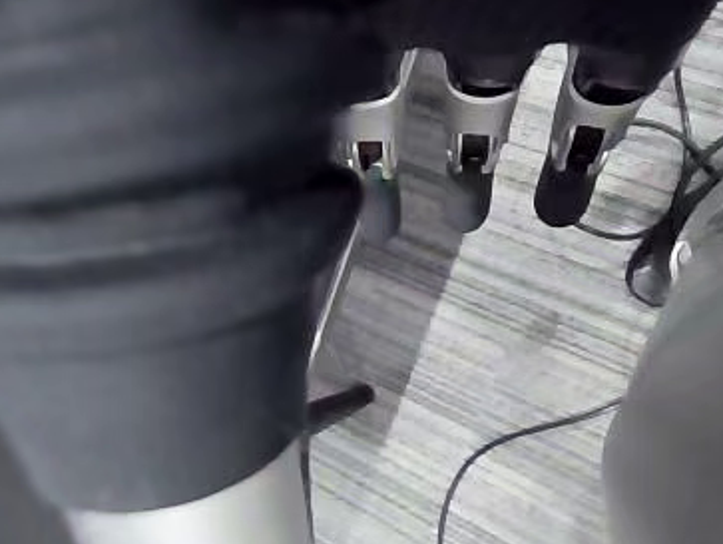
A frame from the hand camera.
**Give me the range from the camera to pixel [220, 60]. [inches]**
Depth: 1.8 in.

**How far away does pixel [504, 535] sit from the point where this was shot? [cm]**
It's about 60.7 cm away.

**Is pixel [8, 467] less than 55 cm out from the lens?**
Yes.

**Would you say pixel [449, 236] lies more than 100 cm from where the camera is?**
No.

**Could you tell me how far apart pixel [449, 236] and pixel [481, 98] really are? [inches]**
Approximately 18.3 in.

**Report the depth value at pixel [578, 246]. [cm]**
55.0 cm or so.

